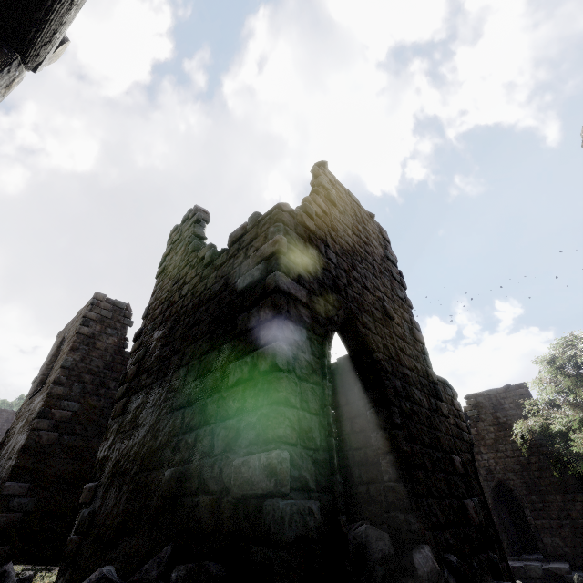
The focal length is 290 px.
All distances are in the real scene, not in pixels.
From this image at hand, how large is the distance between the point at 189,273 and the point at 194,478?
16.5ft

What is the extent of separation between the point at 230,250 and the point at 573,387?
62.8 ft

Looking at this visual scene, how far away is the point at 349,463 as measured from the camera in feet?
27.1

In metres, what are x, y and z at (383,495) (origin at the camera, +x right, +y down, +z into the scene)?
(1.51, 3.32, 4.75)

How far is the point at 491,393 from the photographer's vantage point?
22.2 metres

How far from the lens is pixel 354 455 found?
823 centimetres

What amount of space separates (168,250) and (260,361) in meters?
7.97

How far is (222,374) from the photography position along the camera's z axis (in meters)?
4.49

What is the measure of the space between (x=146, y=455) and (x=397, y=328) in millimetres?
6162

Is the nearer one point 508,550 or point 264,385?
point 264,385

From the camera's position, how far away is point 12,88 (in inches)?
111

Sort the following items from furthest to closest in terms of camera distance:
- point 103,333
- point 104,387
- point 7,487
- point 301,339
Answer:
point 103,333, point 104,387, point 7,487, point 301,339

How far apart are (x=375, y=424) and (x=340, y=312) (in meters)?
2.09

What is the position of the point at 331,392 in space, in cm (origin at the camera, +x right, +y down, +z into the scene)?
(58, 146, 423)

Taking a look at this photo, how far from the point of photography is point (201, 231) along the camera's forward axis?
9.55 m

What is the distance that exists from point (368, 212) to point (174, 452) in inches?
375

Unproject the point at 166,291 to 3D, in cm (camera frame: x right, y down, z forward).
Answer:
(-366, -1, 852)

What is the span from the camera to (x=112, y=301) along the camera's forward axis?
1554 centimetres

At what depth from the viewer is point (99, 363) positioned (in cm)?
1384

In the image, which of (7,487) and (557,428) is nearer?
(7,487)

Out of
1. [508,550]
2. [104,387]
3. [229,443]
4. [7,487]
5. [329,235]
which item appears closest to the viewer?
[229,443]

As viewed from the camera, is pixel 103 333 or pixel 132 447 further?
pixel 103 333

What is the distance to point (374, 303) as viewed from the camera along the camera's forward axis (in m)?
7.17
